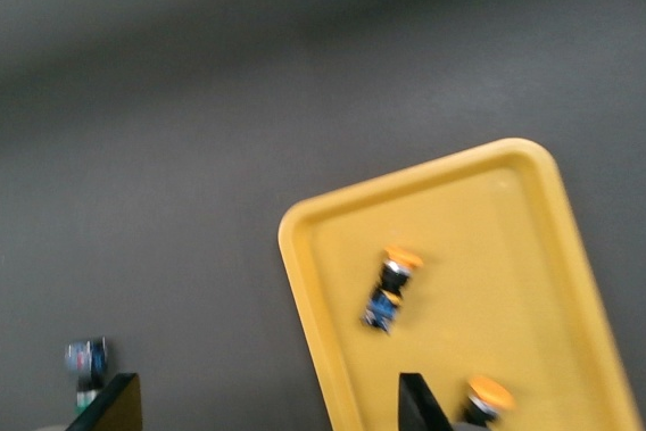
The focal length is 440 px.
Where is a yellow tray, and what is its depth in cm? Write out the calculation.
Location: (514, 255)
Endpoints: (322, 391), (603, 308)
Apparent span = √((603 - 322)² + (391 - 308)²) = 293 px
Actual span ≈ 27.2 cm
Distance = focal length · actual span / apparent span = 440 · 27.2 / 293 = 40.8 cm
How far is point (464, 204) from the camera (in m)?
0.434
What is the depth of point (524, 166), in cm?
41.1
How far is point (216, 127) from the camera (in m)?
0.490
